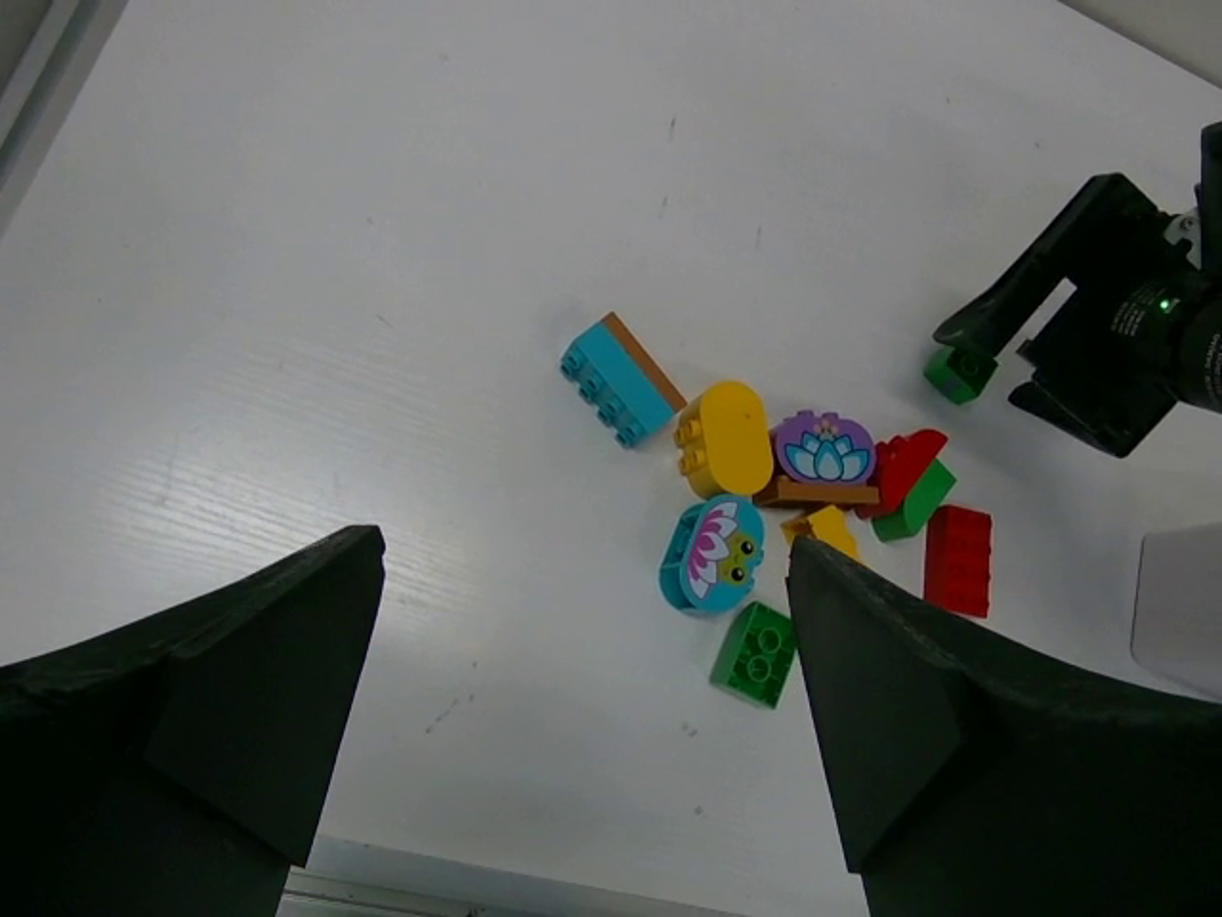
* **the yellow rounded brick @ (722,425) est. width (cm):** 4
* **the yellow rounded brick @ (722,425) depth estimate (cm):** 40
